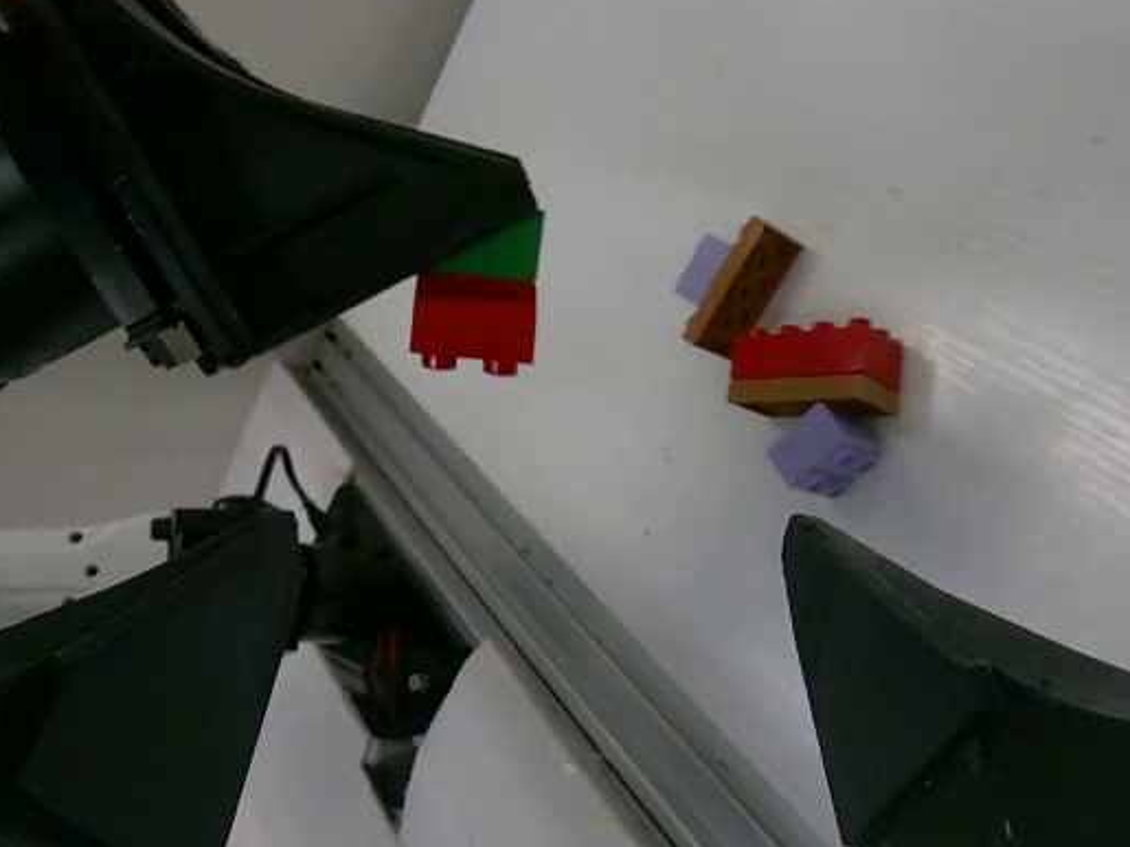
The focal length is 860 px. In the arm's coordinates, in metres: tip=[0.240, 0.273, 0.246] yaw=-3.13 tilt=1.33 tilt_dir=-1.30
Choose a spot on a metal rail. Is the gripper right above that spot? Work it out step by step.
Metal rail: pixel (578, 650)
Going straight down, the gripper lands at: (1030, 632)
Error right in the image ~ -0.227 m
Error up in the image ~ 0.008 m (as if seen from straight overhead; perspective puts the point's pixel below the landing spot)
Image right, in the arm's axes = (cos(yaw), sin(yaw)) = (cos(-3.13), sin(-3.13)) = (-1.000, -0.012)
Image up, in the arm's axes = (-sin(yaw), cos(yaw)) = (0.012, -1.000)
Move = error right * image right + error up * image up = -0.227 * (-1.000, -0.012) + 0.008 * (0.012, -1.000) = (0.227, -0.005) m
New position = tip + move = (0.240, 0.273) + (0.227, -0.005) = (0.467, 0.268) m
Length of the move = sqrt(0.227**2 + (-0.005)**2) = 0.227 m
Lined up (within 0.02 m)? 0.227 >= 0.02, so no
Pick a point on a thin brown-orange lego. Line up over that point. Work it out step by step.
Thin brown-orange lego: pixel (744, 286)
Going straight down, the gripper lands at: (1030, 632)
Error right in the image ~ -0.091 m
Error up in the image ~ 0.161 m
Image right, in the arm's axes = (cos(yaw), sin(yaw)) = (cos(-3.13), sin(-3.13)) = (-1.000, -0.012)
Image up, in the arm's axes = (-sin(yaw), cos(yaw)) = (0.012, -1.000)
Move = error right * image right + error up * image up = -0.091 * (-1.000, -0.012) + 0.161 * (0.012, -1.000) = (0.093, -0.160) m
New position = tip + move = (0.240, 0.273) + (0.093, -0.160) = (0.333, 0.113) m
Length of the move = sqrt(0.093**2 + (-0.160)**2) = 0.185 m
Lined up already (within 0.02 m)? 0.185 >= 0.02, so no
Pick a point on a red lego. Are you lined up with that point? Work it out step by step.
Red lego: pixel (815, 356)
Going straight down, the gripper lands at: (1030, 632)
Error right in the image ~ -0.053 m
Error up in the image ~ 0.110 m
Image right, in the arm's axes = (cos(yaw), sin(yaw)) = (cos(-3.13), sin(-3.13)) = (-1.000, -0.012)
Image up, in the arm's axes = (-sin(yaw), cos(yaw)) = (0.012, -1.000)
Move = error right * image right + error up * image up = -0.053 * (-1.000, -0.012) + 0.110 * (0.012, -1.000) = (0.054, -0.109) m
New position = tip + move = (0.240, 0.273) + (0.054, -0.109) = (0.294, 0.164) m
Length of the move = sqrt(0.054**2 + (-0.109)**2) = 0.122 m
Lined up (within 0.02 m)? 0.122 >= 0.02, so no
